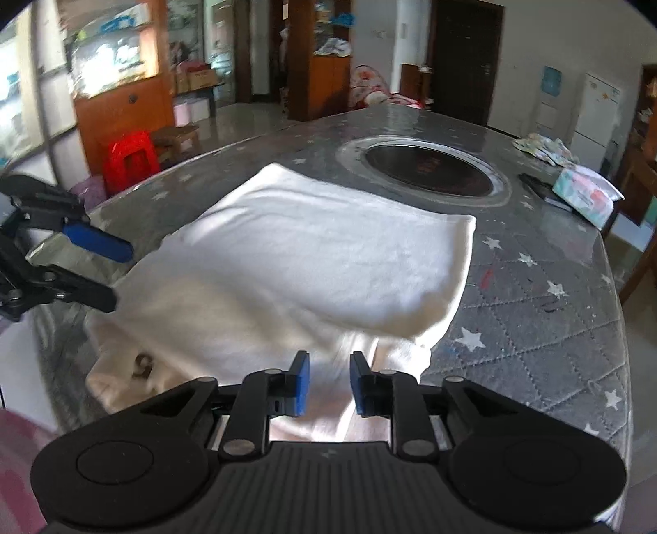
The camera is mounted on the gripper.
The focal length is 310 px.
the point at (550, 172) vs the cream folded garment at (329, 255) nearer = The cream folded garment at (329, 255).
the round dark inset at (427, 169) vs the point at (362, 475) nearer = The point at (362, 475).
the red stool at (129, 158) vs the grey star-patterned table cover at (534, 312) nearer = The grey star-patterned table cover.
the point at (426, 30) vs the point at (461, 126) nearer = The point at (461, 126).
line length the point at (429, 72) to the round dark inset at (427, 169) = 4.071m.
